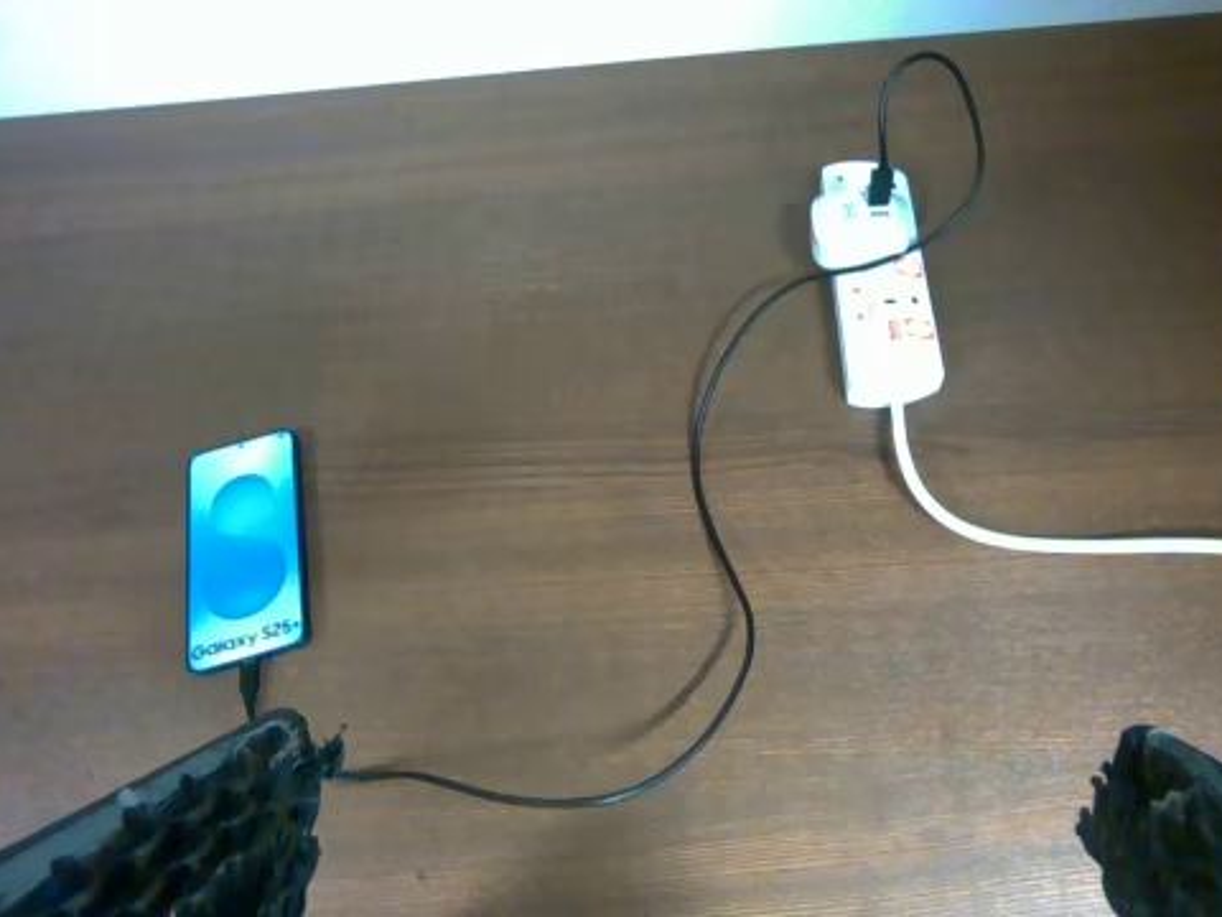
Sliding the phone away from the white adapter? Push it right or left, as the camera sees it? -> Left.
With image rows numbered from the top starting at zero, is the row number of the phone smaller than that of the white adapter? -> No.
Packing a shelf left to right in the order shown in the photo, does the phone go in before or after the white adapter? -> Before.
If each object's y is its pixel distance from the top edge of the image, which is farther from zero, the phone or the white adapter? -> The phone.
